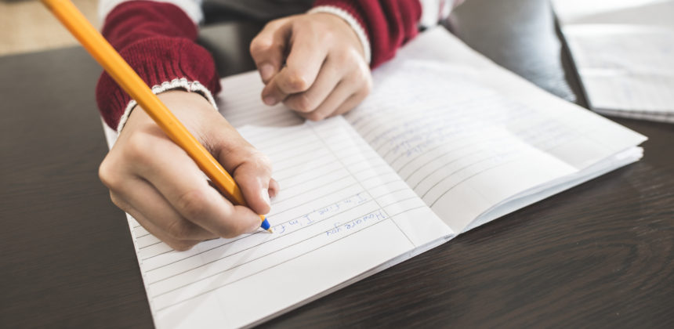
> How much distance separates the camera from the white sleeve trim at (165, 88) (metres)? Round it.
Around 0.26 m
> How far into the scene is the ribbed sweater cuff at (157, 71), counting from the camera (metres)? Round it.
Around 0.27 m
